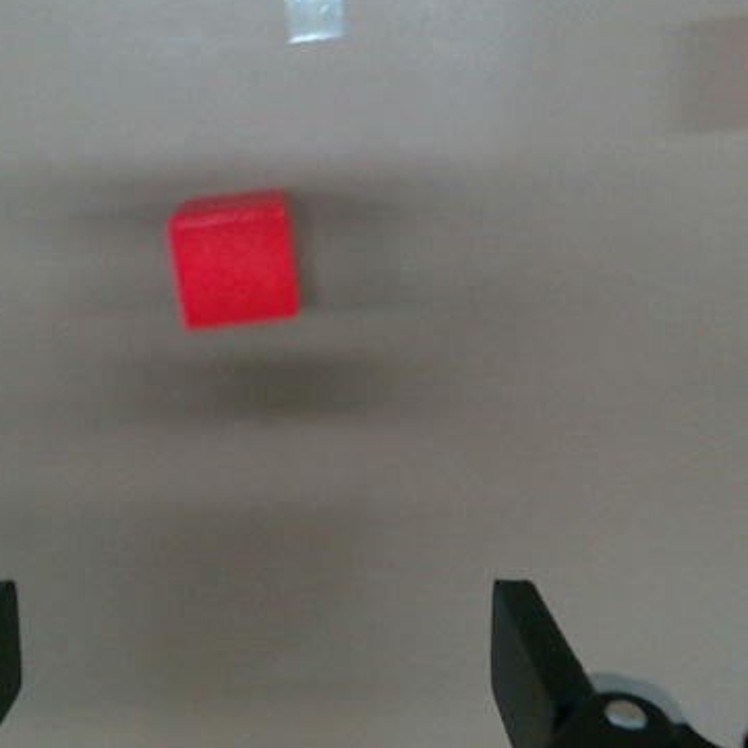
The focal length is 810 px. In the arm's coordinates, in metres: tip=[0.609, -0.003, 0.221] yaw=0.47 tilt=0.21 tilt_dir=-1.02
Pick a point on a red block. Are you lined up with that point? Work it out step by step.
Red block: pixel (233, 264)
Spot straight below the gripper: (273, 317)
Error right in the picture: about -0.016 m
Error up in the picture: about 0.022 m
Picture right, in the arm's axes = (cos(yaw), sin(yaw)) = (cos(0.47), sin(0.47)) = (0.892, 0.453)
Picture up, in the arm's axes = (-sin(yaw), cos(yaw)) = (-0.453, 0.892)
Move = error right * picture right + error up * picture up = -0.016 * (0.892, 0.453) + 0.022 * (-0.453, 0.892) = (-0.024, 0.012) m
Target = tip + move = (0.609, -0.003) + (-0.024, 0.012) = (0.585, 0.009) m
Length of the move = sqrt((-0.024)^2 + 0.012^2) = 0.027 m
Lined up (within 0.02 m)? 0.027 >= 0.02, so no
